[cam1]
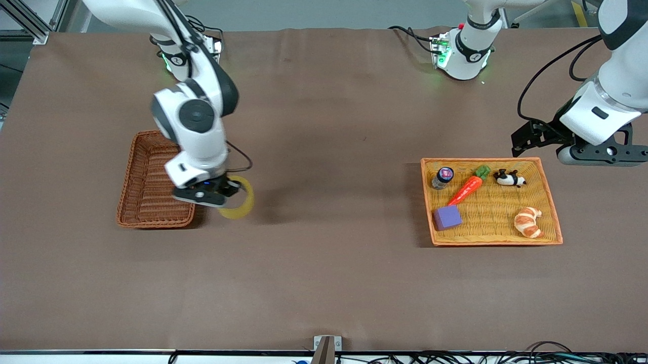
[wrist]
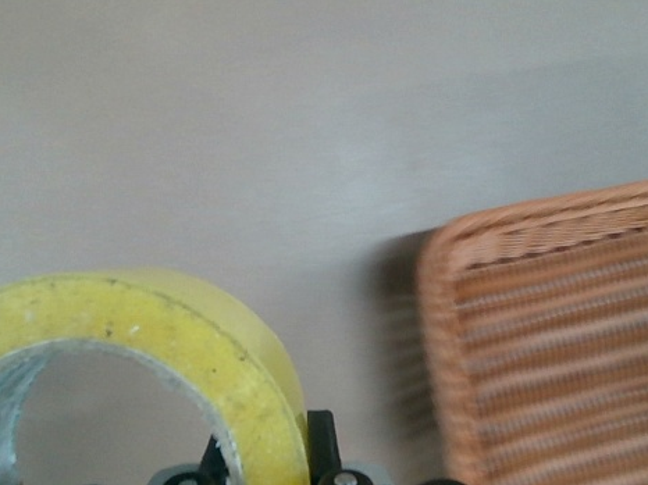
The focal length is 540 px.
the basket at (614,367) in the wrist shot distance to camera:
14.7in.
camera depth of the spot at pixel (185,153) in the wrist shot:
12.8in.
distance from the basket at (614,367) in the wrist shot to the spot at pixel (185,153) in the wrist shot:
12.7in.
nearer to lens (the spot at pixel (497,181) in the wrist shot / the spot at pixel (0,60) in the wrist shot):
The spot at pixel (0,60) in the wrist shot.
